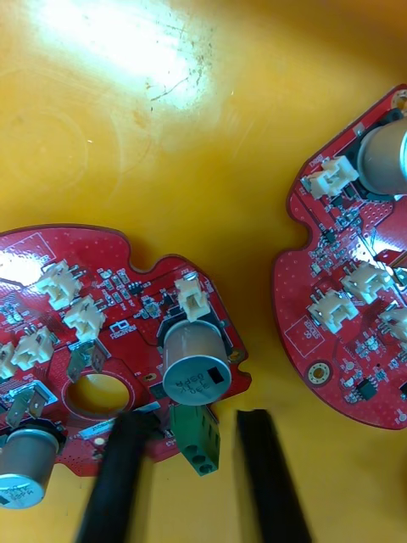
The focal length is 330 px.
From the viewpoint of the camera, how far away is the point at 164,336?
90 mm

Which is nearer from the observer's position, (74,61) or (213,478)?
(74,61)

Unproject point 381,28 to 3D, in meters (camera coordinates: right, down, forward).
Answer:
(0.043, -0.054, 0.076)

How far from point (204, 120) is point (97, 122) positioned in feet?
0.09

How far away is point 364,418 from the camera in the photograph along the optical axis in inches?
3.64

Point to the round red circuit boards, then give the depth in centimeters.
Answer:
(339, 280), 8.3 centimeters

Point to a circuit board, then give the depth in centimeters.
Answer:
(110, 271), 8.1 centimeters

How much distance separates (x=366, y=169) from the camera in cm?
7.3

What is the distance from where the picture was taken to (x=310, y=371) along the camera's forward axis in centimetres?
8.8

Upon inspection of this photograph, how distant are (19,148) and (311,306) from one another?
0.270 feet

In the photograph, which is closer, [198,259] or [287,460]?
[198,259]

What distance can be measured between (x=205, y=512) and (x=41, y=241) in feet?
0.37

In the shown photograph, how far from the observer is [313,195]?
7.7 centimetres

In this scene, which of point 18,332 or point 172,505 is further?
point 172,505

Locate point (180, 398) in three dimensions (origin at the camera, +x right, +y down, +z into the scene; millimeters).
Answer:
(-4, 32, 79)

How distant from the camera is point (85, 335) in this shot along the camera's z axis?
0.261 feet

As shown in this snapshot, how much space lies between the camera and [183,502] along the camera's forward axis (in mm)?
120

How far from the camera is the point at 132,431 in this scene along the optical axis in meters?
0.09

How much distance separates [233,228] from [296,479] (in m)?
0.09
